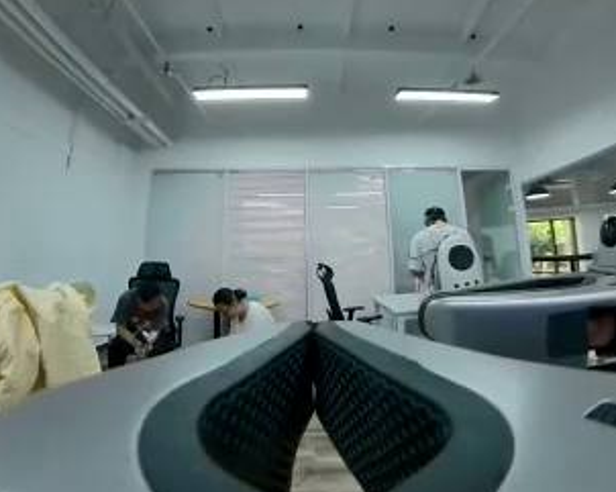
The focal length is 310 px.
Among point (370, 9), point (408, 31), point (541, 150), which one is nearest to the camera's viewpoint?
point (370, 9)

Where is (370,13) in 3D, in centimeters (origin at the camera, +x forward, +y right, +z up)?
(256.2, 66.3, 236.9)

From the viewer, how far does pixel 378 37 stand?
284.2 centimetres

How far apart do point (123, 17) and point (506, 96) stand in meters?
5.167

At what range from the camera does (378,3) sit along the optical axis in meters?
2.419

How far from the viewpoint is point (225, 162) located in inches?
150.04

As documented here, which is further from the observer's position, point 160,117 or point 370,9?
point 160,117

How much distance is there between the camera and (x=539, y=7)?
2180 mm

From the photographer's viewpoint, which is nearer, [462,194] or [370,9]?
[370,9]

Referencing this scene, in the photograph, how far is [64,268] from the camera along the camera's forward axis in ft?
8.339

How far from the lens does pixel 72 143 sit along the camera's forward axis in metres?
2.490

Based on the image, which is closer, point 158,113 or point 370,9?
point 370,9

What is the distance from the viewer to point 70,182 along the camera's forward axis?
8.315 feet

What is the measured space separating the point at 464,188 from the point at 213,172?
3505 millimetres

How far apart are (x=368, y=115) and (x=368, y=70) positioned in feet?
2.072

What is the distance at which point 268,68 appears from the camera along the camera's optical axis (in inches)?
132.01

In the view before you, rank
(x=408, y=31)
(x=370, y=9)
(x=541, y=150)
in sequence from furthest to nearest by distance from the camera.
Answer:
(x=541, y=150) > (x=408, y=31) > (x=370, y=9)

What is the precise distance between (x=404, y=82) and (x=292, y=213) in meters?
2.358

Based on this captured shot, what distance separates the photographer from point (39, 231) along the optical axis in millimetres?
2205

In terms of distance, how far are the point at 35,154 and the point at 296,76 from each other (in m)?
3.044

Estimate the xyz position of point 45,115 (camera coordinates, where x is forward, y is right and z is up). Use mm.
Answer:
(2085, -2363, 1039)

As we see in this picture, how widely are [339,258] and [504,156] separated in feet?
9.325

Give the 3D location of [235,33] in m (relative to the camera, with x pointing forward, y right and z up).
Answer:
(2.805, -0.816, 2.295)
